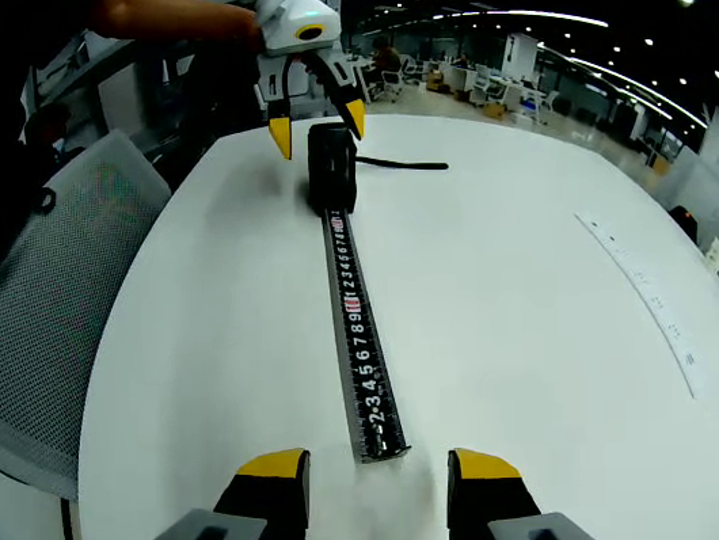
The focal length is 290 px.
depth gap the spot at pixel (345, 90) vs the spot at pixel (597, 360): 0.10 m
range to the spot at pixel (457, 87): 4.04 m
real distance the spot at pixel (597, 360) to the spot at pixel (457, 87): 5.28 m
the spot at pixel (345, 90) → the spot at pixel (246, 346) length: 0.27 m
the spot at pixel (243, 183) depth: 0.37 m
